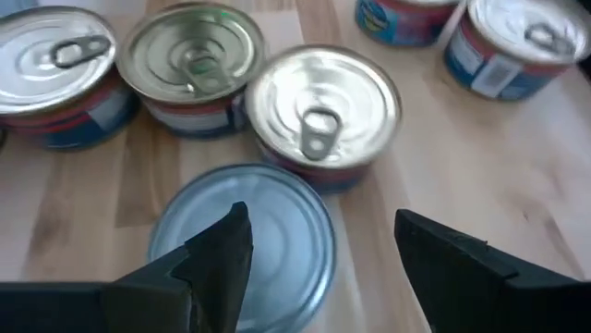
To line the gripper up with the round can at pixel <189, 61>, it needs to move 3 inches left.
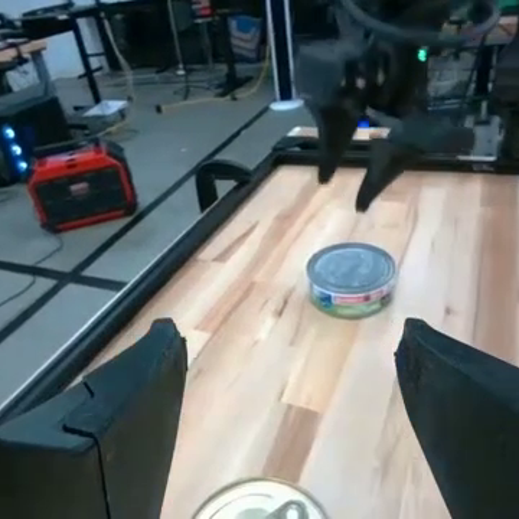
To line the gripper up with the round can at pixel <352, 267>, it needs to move 4 inches right.
